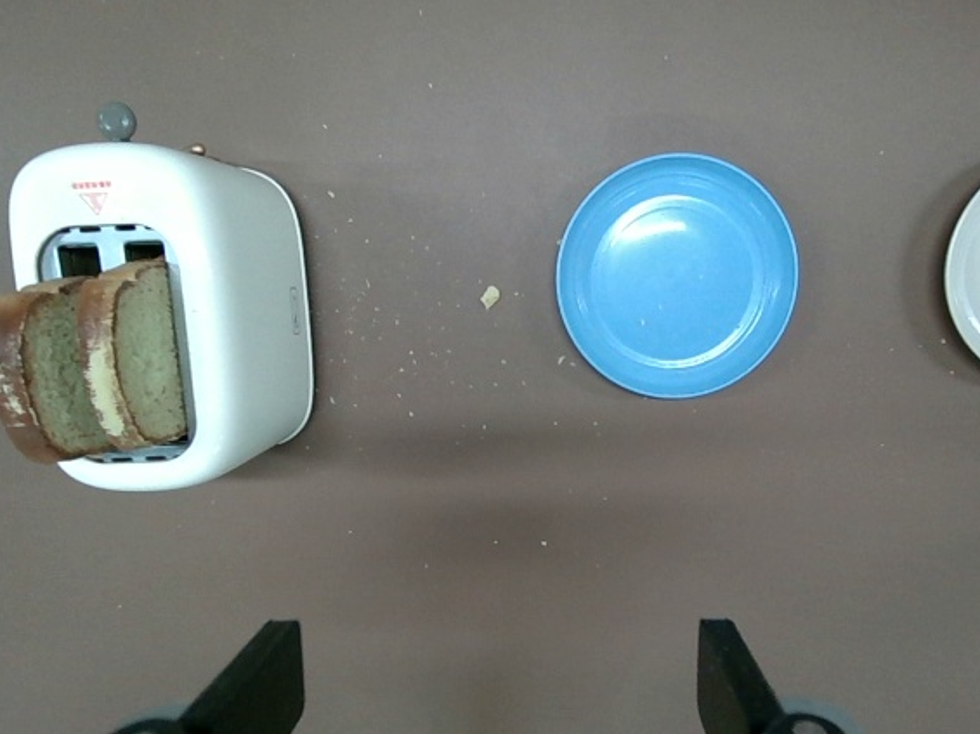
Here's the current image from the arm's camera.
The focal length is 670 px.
| lateral gap from the fingertips to the blue plate at (680, 276) | Right by 12.3 centimetres. |
| wrist image vertical delta from the gripper's centerline to the white toaster at (247, 339) | Up by 6.4 centimetres. |
| fingertips to the white toaster at (247, 339) along approach axis | 29.1 centimetres. |
| vertical aim offset for the blue plate at (680, 276), gripper frame | Up by 11.3 centimetres. |
| the white toaster at (247, 339) lateral position vs fingertips | Left by 19.0 centimetres. |
